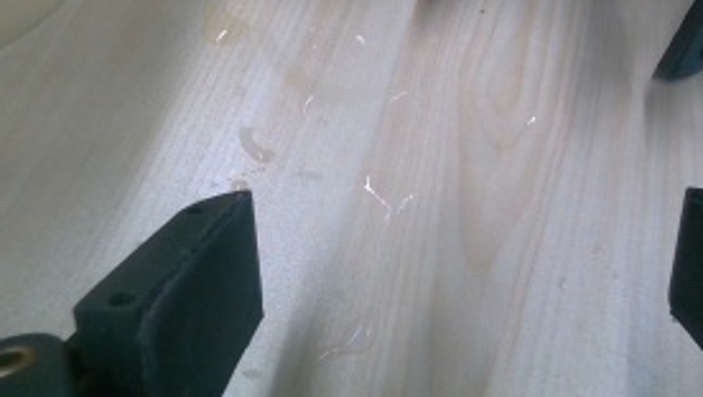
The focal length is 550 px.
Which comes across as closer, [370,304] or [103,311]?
[103,311]

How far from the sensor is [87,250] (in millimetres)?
142

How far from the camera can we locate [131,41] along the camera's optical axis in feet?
0.546

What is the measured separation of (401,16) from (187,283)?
131 mm

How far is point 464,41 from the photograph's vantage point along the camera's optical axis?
17.6 centimetres

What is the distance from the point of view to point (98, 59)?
163 mm

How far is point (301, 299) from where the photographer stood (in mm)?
140

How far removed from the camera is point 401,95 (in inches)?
6.52

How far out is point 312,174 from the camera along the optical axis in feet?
0.504

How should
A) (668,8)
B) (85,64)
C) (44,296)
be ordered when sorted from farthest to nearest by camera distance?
(668,8) → (85,64) → (44,296)

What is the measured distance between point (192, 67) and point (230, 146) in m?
0.029

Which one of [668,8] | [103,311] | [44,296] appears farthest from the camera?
[668,8]

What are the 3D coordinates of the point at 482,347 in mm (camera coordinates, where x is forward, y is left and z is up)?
(137, -33, -37)

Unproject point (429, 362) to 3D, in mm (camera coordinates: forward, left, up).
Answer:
(135, -19, -40)

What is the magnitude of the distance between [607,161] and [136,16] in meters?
0.148

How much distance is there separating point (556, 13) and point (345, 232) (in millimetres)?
110

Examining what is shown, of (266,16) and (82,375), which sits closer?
(82,375)

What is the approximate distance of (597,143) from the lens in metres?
0.164

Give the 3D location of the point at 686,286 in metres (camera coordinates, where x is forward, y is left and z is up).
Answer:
(0.079, -0.051, -0.013)

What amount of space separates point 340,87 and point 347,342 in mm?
74

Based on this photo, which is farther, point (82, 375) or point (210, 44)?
point (210, 44)

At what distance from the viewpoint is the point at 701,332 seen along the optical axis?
0.075 m
